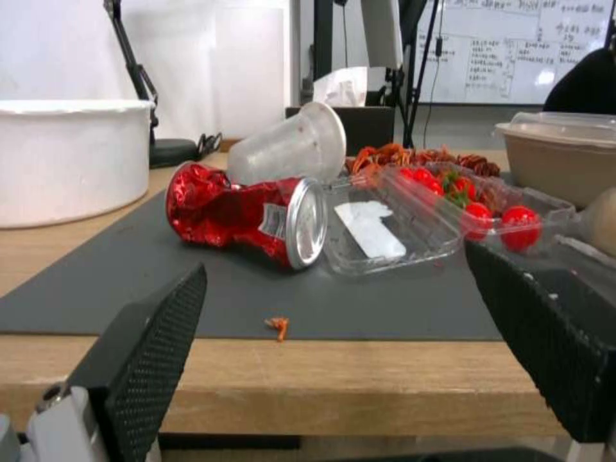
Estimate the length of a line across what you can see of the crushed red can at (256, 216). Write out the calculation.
Real span ≈ 14.0 cm
Edges: (166, 205), (326, 226)
Span in the image = sqrt((326 - 166)^2 + (226 - 205)^2) = 161 px
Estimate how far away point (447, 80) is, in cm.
233.5
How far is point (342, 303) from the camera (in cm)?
20.4
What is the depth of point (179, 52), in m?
0.714
